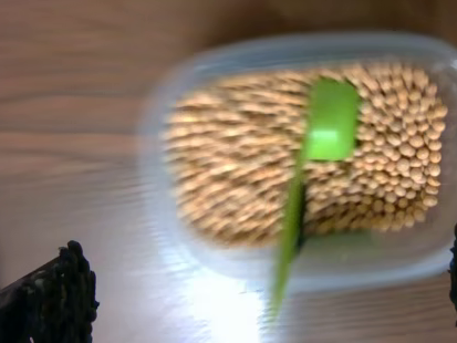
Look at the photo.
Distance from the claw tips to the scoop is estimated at eleven centimetres.
